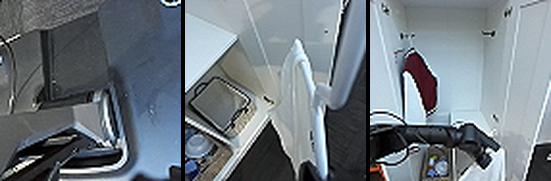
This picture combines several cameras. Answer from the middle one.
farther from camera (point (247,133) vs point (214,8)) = point (247,133)
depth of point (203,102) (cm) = 125.6
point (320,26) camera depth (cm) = 45.0
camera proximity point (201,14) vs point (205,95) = point (201,14)
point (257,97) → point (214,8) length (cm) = 74.7
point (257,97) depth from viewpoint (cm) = 130.3
